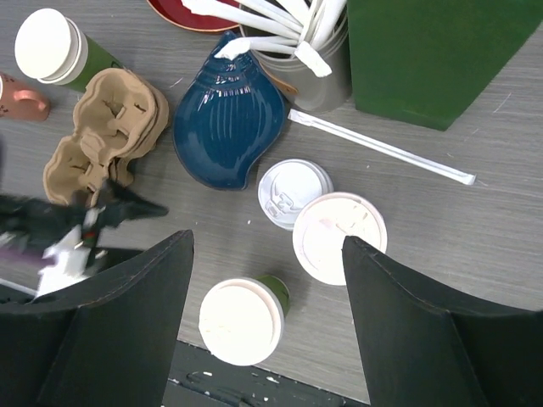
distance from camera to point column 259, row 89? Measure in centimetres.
Around 43 centimetres.
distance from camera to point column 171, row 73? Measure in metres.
Around 0.50 metres.
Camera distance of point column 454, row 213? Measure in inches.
Around 15 inches.
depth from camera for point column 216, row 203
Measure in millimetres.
Around 473 millimetres.
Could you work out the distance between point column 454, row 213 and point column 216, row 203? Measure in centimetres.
Around 31 centimetres.
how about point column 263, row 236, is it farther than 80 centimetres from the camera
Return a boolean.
False
